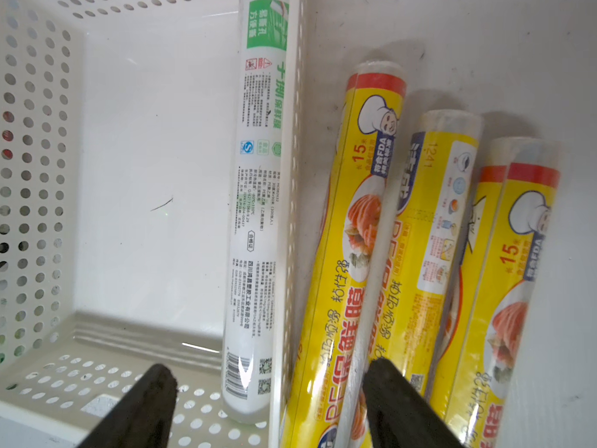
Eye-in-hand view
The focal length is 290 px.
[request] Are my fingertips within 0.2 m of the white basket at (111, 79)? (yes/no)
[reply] No
